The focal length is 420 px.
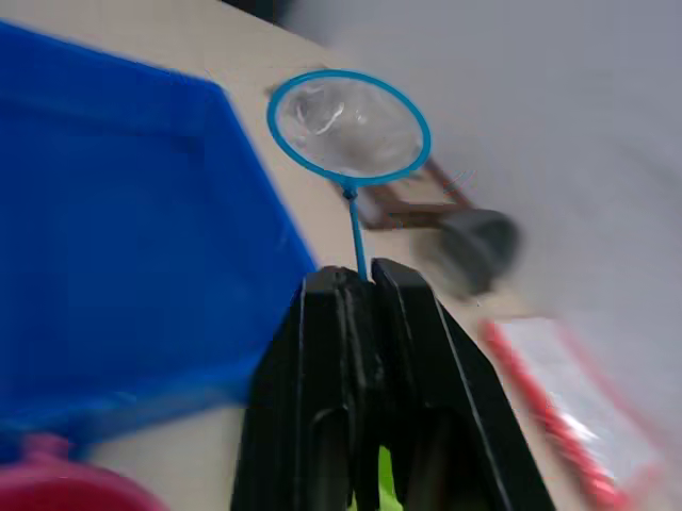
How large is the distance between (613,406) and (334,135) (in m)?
0.56

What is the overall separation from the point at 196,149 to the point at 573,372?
534 mm

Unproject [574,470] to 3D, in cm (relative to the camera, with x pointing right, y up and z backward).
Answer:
(24.2, -22.7, -43.0)

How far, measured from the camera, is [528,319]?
0.59 m

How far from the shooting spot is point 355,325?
0.233 ft

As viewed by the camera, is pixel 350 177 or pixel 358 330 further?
pixel 350 177

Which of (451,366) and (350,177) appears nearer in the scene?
(451,366)

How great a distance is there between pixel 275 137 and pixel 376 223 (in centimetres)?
38.0

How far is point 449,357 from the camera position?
0.06 m

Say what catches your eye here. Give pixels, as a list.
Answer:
- hoop (350,124)

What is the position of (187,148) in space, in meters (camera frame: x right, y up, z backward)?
(-0.153, 0.103, -0.412)

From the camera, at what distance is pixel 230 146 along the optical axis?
0.38 m

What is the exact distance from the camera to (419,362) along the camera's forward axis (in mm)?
62

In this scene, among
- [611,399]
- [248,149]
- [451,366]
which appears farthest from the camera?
[611,399]

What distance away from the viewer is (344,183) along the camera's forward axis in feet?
0.57

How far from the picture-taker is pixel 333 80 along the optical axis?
7.38 inches

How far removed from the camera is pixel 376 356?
0.222 feet

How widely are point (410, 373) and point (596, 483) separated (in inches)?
19.12
